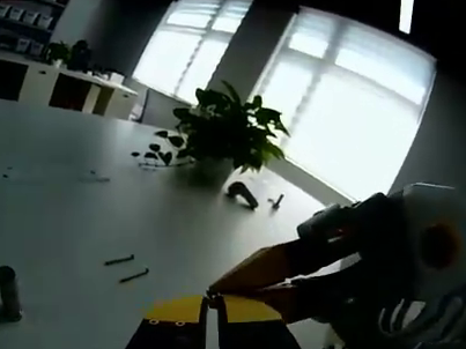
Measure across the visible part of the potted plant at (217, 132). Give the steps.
Physical size ≈ 37.2 cm
Edges: (178, 119), (282, 154)
Apparent size = √((282 - 178)² + (154 - 119)²) = 110 px
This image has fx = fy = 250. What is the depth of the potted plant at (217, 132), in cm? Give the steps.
Distance = focal length · physical size / apparent size = 250 · 37.2 / 110 = 84.5 cm
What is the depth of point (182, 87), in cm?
331.2
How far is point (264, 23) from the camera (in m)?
2.468
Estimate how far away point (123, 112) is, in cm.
308.9
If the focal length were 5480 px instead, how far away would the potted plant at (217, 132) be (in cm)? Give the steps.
Distance = focal length · physical size / apparent size = 5480 · 37.2 / 110 = 1853.2 cm
